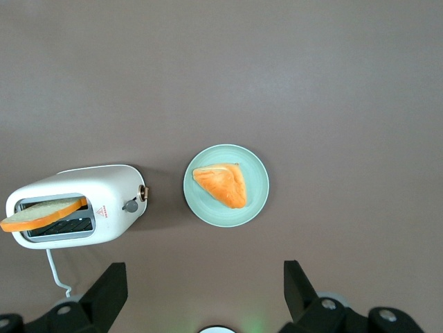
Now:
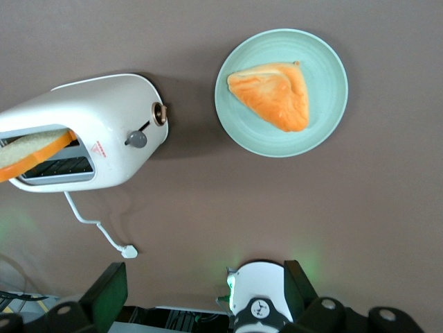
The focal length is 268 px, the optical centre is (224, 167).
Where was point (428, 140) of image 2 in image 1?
[323, 215]
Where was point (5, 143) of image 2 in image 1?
[24, 207]
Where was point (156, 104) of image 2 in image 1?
[142, 186]
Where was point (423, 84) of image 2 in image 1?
[312, 180]
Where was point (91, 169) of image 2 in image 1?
[91, 228]
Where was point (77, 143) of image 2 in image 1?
[86, 208]
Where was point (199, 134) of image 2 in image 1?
[168, 210]
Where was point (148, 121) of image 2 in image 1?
[135, 197]
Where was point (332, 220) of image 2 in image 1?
[269, 281]
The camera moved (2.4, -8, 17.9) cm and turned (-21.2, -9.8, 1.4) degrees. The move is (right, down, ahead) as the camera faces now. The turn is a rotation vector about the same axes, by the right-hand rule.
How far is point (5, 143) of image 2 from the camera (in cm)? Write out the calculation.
In image 1: (24, 207)
Lens distortion: small
Without the rotation = (24, 207) rotated by (21.2, 9.8, -1.4) degrees = (86, 111)
Shift in x = 86 - 5 = 81 px
Pixels from centre = 86 - 224 = -138 px
Depth = (focal length · move right - pixels from centre · move ahead) / shift = (268 · 2.4 - (-138) · 17.9) / 81 = (643.2 - (-2470.2)) / 81 = 3113.4 / 81 = 38.4 cm
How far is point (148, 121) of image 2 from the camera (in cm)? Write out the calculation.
In image 1: (135, 197)
Lens distortion: small
Without the rotation = (135, 197) rotated by (21.2, 9.8, -1.4) degrees = (182, 98)
Shift in x = 182 - 148 = 34 px
Pixels from centre = 182 - 224 = -42 px
Depth = (focal length · move right - pixels from centre · move ahead) / shift = (268 · 2.4 - (-42) · 17.9) / 34 = (643.2 - (-751.8)) / 34 = 1395 / 34 = 41.0 cm
